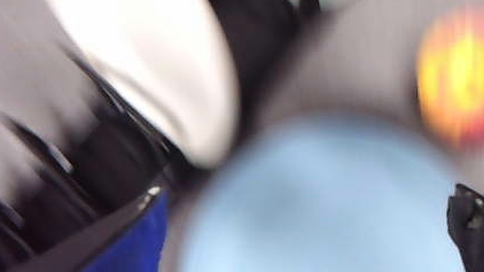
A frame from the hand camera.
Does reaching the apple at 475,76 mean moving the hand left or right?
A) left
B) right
B)
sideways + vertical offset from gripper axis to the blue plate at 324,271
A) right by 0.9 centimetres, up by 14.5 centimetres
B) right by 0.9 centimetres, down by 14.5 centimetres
B)
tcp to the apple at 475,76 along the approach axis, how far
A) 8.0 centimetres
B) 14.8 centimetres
B)
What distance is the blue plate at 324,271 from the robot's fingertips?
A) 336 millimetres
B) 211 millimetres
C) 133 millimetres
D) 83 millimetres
B)
